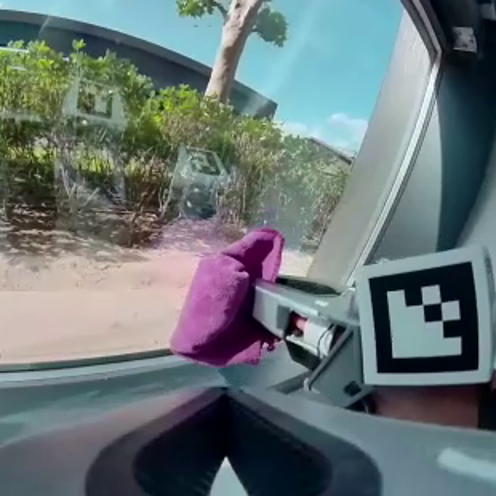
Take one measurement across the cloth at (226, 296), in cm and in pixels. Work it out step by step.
Real span ≈ 11.6 cm
Edge pixels: (219, 365), (232, 243)
Span in pixels = √((232 − 219)² + (365 − 243)²) = 123 px
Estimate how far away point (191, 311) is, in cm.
21.9
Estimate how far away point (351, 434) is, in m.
0.060
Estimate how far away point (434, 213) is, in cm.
29.6
